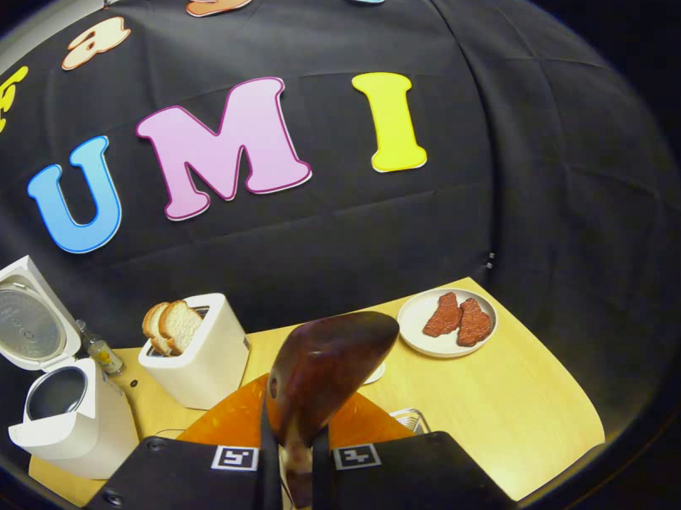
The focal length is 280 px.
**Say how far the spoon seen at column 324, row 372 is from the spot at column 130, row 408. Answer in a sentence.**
The estimated distance from the spot at column 130, row 408 to the spoon seen at column 324, row 372 is 611 mm.

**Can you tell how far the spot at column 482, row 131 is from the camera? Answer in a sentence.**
Measured from the camera, the spot at column 482, row 131 is 665 mm away.

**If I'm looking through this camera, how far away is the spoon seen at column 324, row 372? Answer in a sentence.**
The distance between the camera and the spoon seen at column 324, row 372 comes out to 64 mm.

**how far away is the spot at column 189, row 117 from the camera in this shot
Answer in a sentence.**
From the viewpoint of this photo, the spot at column 189, row 117 is 447 mm away.

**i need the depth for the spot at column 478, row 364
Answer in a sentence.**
From the viewpoint of this photo, the spot at column 478, row 364 is 390 mm away.

